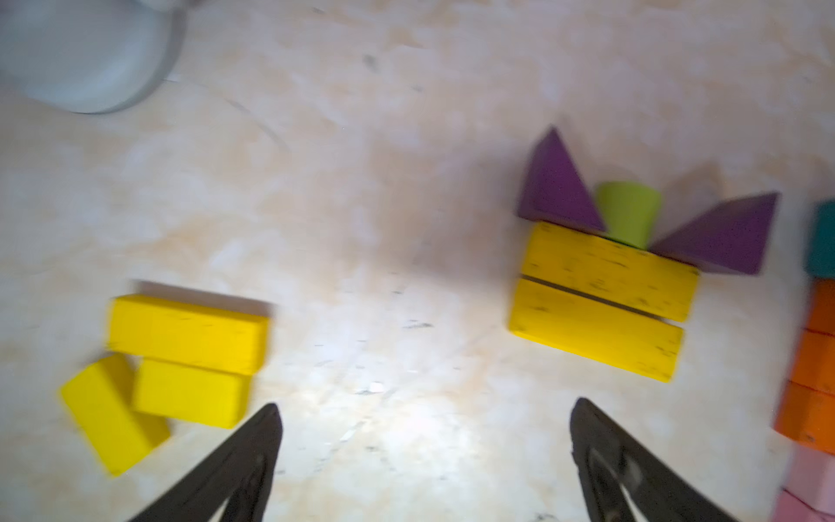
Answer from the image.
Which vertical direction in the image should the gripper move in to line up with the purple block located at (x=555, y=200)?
up
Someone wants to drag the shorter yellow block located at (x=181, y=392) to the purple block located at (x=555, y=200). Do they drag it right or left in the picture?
right
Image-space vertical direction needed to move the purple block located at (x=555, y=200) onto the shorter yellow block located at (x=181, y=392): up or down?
down
